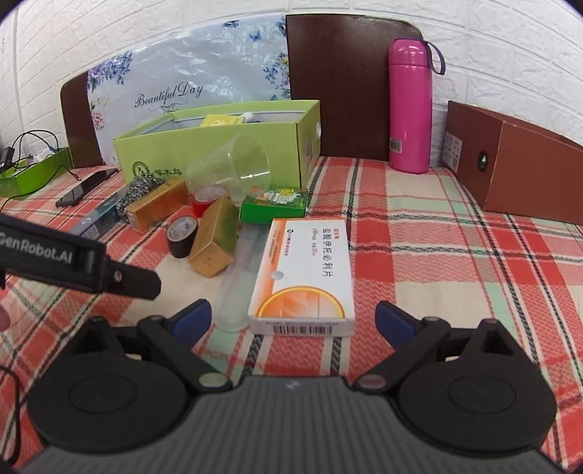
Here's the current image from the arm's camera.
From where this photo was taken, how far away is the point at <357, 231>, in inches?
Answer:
I'd estimate 10.0 in.
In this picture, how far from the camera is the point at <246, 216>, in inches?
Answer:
Roughly 10.0 in from the viewpoint.
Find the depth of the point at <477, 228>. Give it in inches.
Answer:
Approximately 9.5 in.
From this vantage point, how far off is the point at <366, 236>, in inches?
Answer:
Its depth is about 9.7 in.
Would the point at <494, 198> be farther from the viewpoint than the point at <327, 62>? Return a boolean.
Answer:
False
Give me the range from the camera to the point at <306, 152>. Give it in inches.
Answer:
12.3 in.
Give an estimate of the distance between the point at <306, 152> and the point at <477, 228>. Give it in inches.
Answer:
~8.4 in
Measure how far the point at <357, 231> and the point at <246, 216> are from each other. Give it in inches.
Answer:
It's about 4.2 in.
